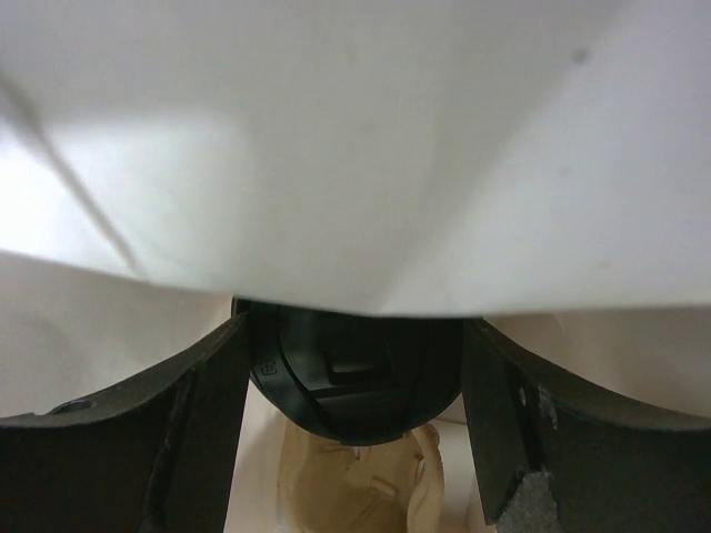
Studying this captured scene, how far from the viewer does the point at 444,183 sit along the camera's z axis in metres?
0.118

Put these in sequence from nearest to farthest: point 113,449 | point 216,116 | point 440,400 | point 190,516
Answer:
point 113,449 < point 190,516 < point 216,116 < point 440,400

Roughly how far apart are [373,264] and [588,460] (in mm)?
80

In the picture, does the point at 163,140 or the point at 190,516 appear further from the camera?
the point at 163,140

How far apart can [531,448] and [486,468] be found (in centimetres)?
3.6

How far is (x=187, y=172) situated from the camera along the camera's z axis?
0.125 metres

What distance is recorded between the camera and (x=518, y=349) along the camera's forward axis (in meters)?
0.109

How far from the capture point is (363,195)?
12.3 cm

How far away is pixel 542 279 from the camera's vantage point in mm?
124

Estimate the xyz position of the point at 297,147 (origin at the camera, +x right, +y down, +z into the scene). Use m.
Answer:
(-0.018, -0.033, 0.119)

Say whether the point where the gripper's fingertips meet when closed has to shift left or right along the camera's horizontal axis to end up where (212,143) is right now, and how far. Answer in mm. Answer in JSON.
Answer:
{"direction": "left", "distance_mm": 40}

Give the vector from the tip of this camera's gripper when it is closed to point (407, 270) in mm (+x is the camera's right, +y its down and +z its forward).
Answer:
(15, -18, -20)

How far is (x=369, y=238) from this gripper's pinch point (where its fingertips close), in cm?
3.5

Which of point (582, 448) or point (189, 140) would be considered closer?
point (582, 448)

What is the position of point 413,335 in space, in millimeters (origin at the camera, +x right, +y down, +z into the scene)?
(17, 22, 142)

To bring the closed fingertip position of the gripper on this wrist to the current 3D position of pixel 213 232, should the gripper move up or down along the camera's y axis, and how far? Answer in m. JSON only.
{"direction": "up", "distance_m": 0.029}

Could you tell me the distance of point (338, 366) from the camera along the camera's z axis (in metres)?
0.146

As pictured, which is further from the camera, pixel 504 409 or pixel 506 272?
pixel 506 272

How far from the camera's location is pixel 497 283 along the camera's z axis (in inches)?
4.93

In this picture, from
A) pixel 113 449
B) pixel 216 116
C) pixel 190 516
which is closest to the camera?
pixel 113 449

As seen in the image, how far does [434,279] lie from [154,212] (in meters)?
0.086

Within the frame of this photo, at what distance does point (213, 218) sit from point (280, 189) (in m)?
0.023

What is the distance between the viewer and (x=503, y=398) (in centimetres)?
9.8

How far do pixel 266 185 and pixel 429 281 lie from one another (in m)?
0.055

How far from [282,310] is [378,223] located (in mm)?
44

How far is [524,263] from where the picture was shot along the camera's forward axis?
0.123 meters

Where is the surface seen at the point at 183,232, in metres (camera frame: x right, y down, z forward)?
(-0.055, -0.011, 0.133)
